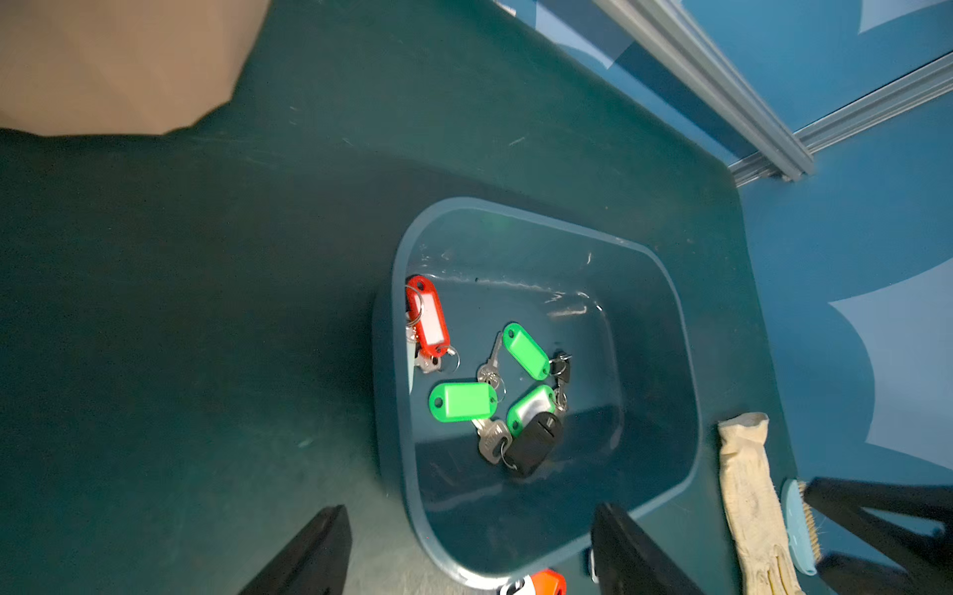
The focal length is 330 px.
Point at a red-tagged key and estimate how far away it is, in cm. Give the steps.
Pixel: (432, 327)
Endpoints: (416, 276), (438, 357)
Span in pixels = √((438 − 416)² + (357 − 276)²) = 84 px
Actual span ≈ 4.7 cm
Distance from the camera = focal length × actual span ÷ span in pixels = 330 × 4.7 ÷ 84 = 18.5 cm
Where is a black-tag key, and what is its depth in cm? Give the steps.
Pixel: (531, 447)
Endpoints: (511, 470), (557, 417)
Span in pixels = √((557 − 511)² + (470 − 417)²) = 70 px
Actual span ≈ 5.0 cm
Distance from the camera = focal length × actual span ÷ span in pixels = 330 × 5.0 ÷ 70 = 23.6 cm
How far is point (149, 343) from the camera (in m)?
0.136
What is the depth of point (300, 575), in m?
0.066
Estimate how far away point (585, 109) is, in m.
0.343
